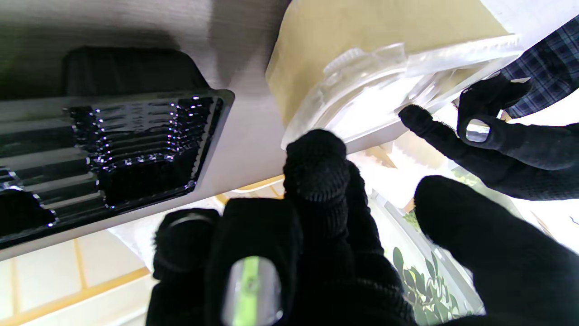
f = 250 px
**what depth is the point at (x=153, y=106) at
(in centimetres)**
11 centimeters.

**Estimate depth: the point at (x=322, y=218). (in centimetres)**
7 centimeters.

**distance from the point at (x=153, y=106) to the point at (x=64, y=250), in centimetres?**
30 centimeters.

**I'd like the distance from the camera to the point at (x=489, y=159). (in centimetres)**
19 centimeters.

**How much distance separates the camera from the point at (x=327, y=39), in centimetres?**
12 centimeters.

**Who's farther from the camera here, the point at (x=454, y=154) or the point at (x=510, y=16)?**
The point at (x=510, y=16).

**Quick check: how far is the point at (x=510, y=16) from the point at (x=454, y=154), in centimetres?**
25 centimeters.

